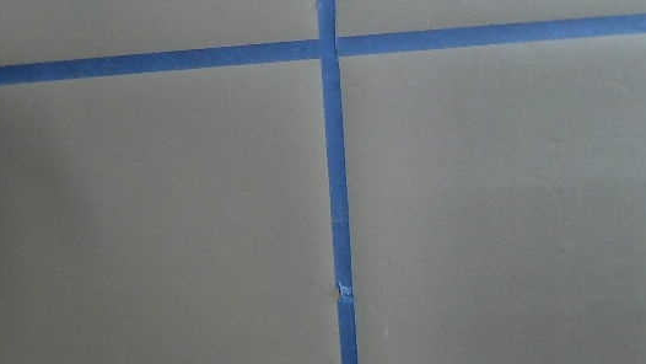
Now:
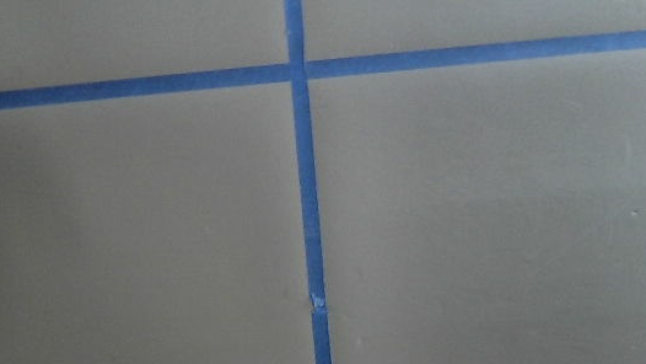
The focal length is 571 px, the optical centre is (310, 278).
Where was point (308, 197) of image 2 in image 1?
[337, 181]
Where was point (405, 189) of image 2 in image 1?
[439, 174]
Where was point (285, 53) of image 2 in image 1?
[315, 28]
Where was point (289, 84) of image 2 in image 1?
[319, 61]
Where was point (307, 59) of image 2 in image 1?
[338, 35]
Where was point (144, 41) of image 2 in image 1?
[167, 13]
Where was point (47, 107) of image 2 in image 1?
[64, 82]
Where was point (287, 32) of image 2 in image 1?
[319, 6]
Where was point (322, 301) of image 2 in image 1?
[349, 290]
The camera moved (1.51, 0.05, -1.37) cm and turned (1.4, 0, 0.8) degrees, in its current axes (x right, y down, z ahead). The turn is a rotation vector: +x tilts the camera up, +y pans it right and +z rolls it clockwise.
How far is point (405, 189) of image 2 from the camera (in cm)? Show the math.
In image 1: (439, 174)
Lens distortion: small
Without the rotation = (439, 174) rotated by (-1.4, 0, -0.8) degrees = (437, 187)
Parallax in x = 437 - 405 = 32 px
Pixels from centre = 437 - 310 = 127 px
Depth = (focal length · move right - pixels from centre · move ahead) / parallax = (571 · 1.51 - 127 · (-1.37)) / 32 = (862.21 - (-173.99)) / 32 = 1036.2 / 32 = 32.4 cm
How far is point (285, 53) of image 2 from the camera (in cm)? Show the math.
In image 1: (315, 28)
Lens distortion: small
Without the rotation = (315, 28) rotated by (-1.4, 0, -0.8) degrees = (312, 44)
Parallax in x = 312 - 285 = 27 px
Pixels from centre = 312 - 310 = 2 px
Depth = (focal length · move right - pixels from centre · move ahead) / parallax = (571 · 1.51 - 2 · (-1.37)) / 27 = (862.21 - (-2.74)) / 27 = 864.95 / 27 = 32.0 cm
